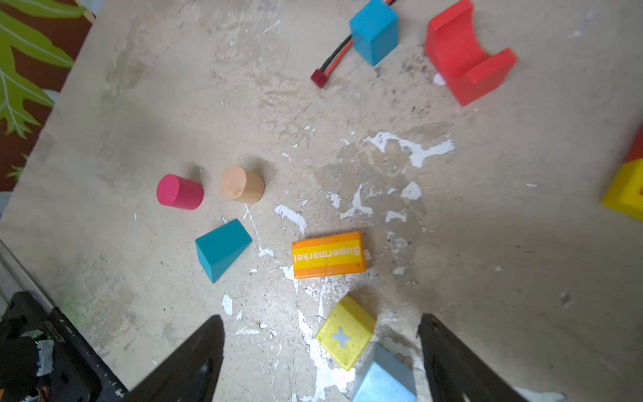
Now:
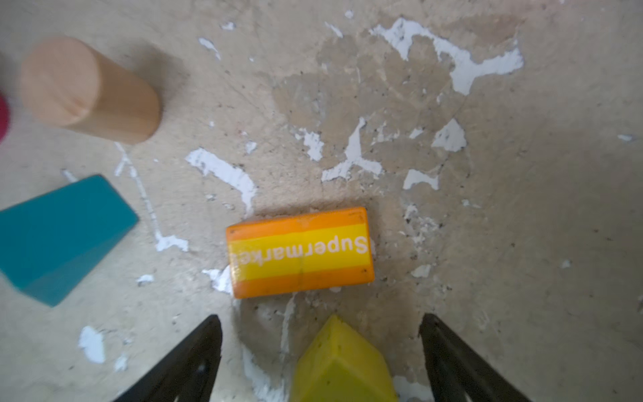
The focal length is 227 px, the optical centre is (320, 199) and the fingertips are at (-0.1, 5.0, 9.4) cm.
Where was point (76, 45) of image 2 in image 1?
[238, 168]
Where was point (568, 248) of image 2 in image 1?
[498, 258]
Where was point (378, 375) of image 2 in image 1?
[372, 332]
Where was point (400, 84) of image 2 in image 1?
[381, 165]
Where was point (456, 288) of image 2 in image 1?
[422, 282]
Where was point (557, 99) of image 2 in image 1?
[479, 165]
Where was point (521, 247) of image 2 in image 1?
[464, 257]
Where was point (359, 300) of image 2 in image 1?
[362, 287]
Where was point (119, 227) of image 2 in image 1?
[243, 244]
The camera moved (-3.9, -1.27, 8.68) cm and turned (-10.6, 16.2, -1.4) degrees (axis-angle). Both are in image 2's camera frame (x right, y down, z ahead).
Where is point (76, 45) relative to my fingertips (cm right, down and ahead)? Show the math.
Same point in image 1: (238, 168)
Lens distortion: small
Without the rotation = (238, 168) rotated by (10.6, -16.2, 1.4) degrees = (149, 111)
Disparity in x = 149 - 76 = 73 px
Pixels from centre = 149 - 320 = -171 px
Depth = (focal length * move right - pixels from centre * move ahead) / disparity = (227 * (-3.9) - (-171) * 8.68) / 73 = (-885.3 - (-1484.28)) / 73 = 598.98 / 73 = 8.2 cm
Right of the camera: about -8.9 cm
Down from the camera: about -5.2 cm
Offset = (right, down, depth) - fingertips = (-8.9, -5.2, 8.2) - (-0.1, 5.0, 9.4) = (-8.8, -10.2, -1.2) cm
Between the fingers? no
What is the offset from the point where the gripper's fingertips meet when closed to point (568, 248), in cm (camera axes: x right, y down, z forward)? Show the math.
Same point in image 1: (498, 258)
Lens distortion: small
Without the rotation = (498, 258) rotated by (10.6, -16.2, 1.4) degrees = (407, 212)
Disparity in x = 407 - 568 = -161 px
Pixels from centre = 407 - 320 = 87 px
Depth = (focal length * move right - pixels from centre * move ahead) / disparity = (227 * (-3.9) - 87 * 8.68) / (-161) = (-885.3 - 755.16) / (-161) = -1640.46 / (-161) = 10.2 cm
Right of the camera = (x - centre x) * depth / focal length = (568 - 320) * 10.2 / 227 = 11.1 cm
Down from the camera = (y - centre y) * depth / focal length = (248 - 199) * 10.2 / 227 = 2.2 cm
Offset = (right, down, depth) - fingertips = (11.1, 2.2, 10.2) - (-0.1, 5.0, 9.4) = (11.2, -2.8, 0.8) cm
Between the fingers? no
